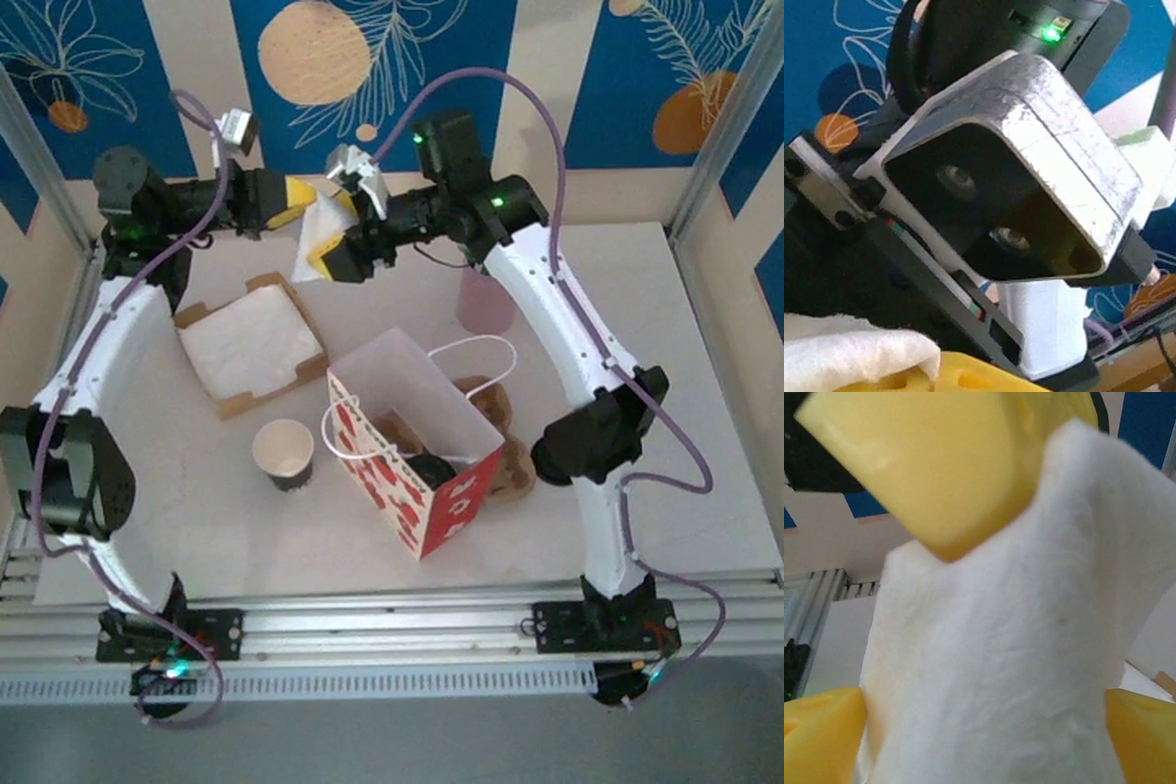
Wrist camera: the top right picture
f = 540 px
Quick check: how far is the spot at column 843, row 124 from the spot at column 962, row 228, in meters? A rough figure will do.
0.67
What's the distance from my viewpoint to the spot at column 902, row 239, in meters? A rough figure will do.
0.15
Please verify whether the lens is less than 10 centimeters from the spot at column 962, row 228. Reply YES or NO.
NO
